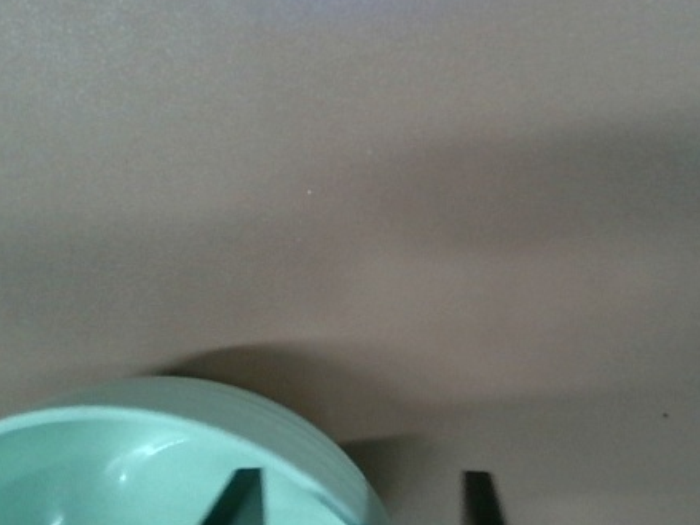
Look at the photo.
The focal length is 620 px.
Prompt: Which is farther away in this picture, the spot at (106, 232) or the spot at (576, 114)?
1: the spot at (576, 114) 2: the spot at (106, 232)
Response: 2

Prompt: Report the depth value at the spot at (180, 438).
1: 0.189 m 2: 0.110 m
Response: 1

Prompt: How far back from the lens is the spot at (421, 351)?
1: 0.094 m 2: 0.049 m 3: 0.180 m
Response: 3

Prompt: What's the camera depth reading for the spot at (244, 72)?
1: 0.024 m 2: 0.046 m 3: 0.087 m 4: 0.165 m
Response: 4

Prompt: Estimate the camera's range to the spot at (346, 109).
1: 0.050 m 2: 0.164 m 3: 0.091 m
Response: 2

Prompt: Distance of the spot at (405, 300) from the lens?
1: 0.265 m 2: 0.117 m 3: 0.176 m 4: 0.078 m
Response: 3

